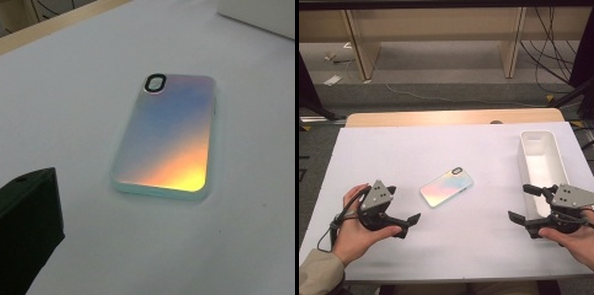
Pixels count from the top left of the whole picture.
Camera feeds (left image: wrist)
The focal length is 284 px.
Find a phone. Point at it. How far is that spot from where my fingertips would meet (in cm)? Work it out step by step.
Where the fingertips would meet: at (200, 175), depth ≈ 11.4 cm
Phone: at (167, 135), depth ≈ 25.0 cm
Ahead = object depth - fingertip depth = 25.0 - 11.4 = 13.6 cm
Right of the fingertips ≈ -1.7 cm
Down from the fingertips ≈ -2.7 cm
Straight-line distance = √(ahead² + right² + down²) = √(13.6² + (-1.7)² + (-2.7)²) = 14.0 cm
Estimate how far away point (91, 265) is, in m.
0.176
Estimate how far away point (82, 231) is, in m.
0.192
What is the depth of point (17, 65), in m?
0.334
